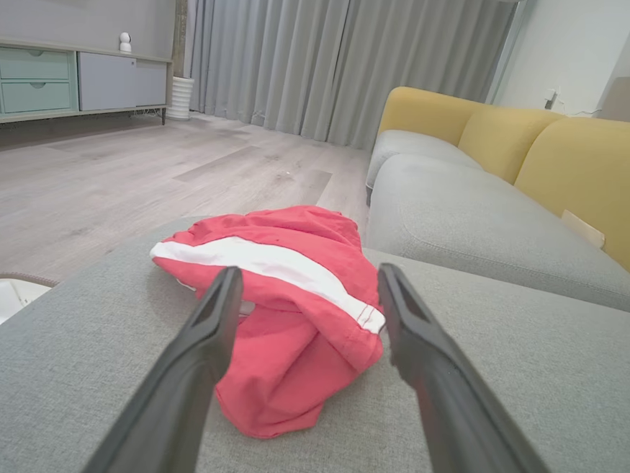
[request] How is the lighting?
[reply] The room is brightly and evenly lit.
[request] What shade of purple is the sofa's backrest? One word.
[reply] Yellow
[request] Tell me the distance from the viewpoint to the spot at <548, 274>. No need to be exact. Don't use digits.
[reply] twenty-eight inches
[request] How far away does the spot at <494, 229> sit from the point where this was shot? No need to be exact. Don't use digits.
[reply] thirty-one inches
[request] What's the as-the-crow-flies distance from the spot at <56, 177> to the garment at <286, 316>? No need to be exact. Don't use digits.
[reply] sixty-six inches
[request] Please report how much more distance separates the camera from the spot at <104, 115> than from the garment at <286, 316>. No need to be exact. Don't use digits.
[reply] one hundred two inches
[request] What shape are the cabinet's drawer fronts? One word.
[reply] Rectangular
